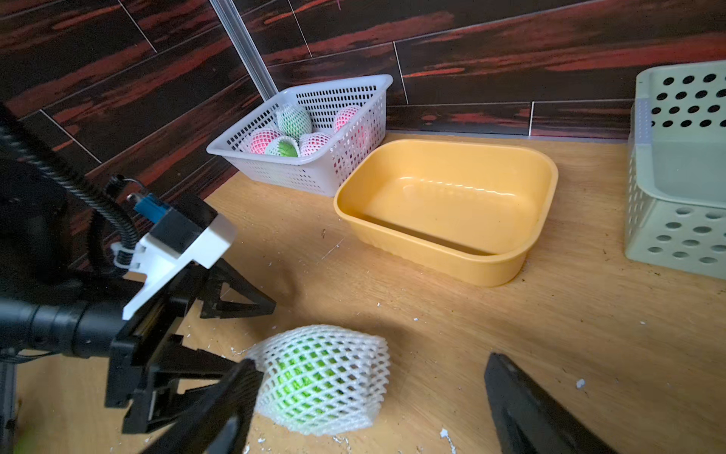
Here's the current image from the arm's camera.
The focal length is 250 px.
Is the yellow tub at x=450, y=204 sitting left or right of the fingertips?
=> Right.
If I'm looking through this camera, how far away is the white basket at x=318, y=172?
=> ~39.7 cm.
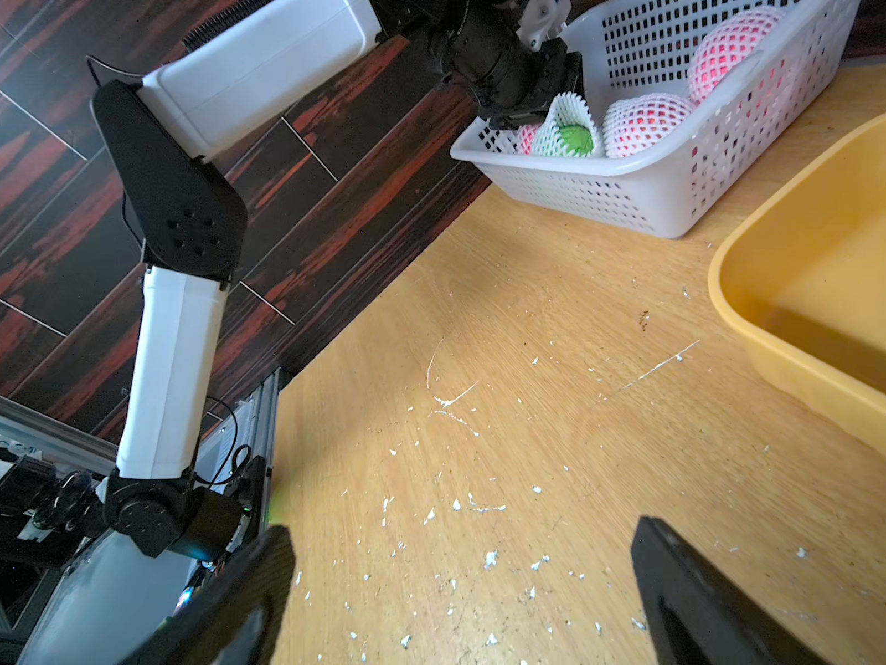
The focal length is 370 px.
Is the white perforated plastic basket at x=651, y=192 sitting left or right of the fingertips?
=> Right.
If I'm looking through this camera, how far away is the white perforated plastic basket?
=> ~26.8 cm.
